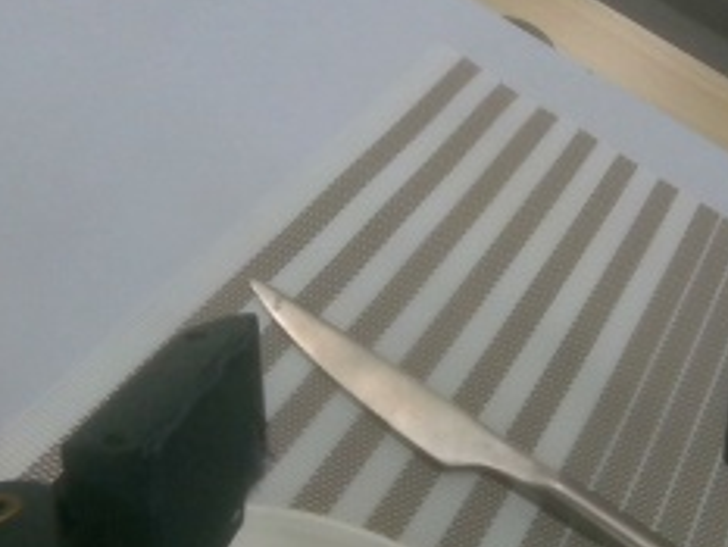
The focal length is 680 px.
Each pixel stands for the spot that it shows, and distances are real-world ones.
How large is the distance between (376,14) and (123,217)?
6.77 inches

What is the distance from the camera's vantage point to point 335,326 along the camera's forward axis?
25.0cm

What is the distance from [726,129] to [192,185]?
295 mm

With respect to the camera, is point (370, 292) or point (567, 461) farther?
point (370, 292)

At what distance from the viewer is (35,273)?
0.806ft

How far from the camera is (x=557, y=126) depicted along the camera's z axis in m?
0.33

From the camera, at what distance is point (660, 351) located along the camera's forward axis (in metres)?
0.26

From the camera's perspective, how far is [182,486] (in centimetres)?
6.1

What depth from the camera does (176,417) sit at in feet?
0.20

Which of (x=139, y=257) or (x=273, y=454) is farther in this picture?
(x=139, y=257)

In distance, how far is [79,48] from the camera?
12.14 inches

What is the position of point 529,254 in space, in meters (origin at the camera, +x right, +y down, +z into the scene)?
(0.070, -0.008, 0.281)

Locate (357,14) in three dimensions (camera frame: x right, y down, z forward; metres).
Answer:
(-0.002, -0.130, 0.351)

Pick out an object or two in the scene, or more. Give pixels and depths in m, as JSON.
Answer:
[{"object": "knife", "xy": [460, 439], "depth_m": 0.230}]

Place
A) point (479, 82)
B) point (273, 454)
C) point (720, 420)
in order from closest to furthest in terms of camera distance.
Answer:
point (273, 454) < point (720, 420) < point (479, 82)

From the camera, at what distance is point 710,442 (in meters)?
0.24

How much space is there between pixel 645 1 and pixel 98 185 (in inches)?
69.40

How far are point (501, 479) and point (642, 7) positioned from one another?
1.76 metres
